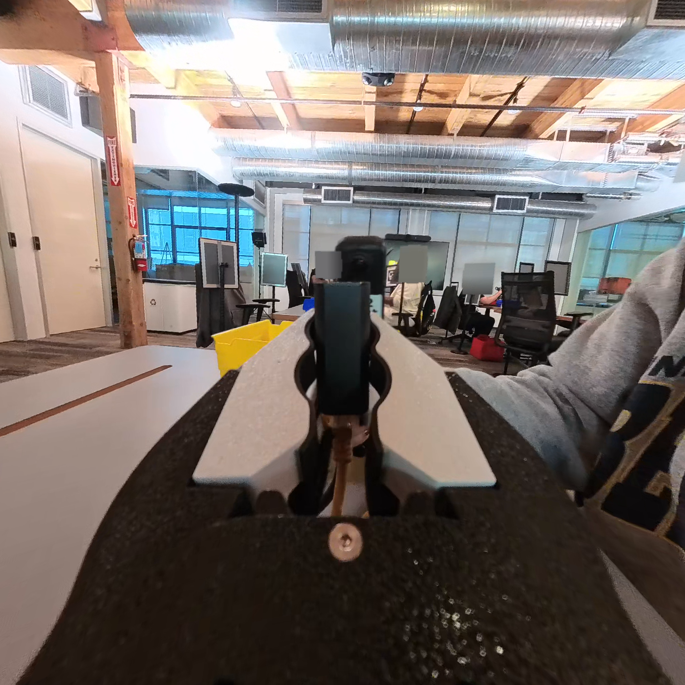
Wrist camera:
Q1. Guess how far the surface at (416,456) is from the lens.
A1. 7 cm

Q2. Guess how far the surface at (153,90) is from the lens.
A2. 378 cm

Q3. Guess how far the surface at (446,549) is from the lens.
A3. 5 cm

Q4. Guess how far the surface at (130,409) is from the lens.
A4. 40 cm

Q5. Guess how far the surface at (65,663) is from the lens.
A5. 4 cm

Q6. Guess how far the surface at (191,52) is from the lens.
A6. 228 cm

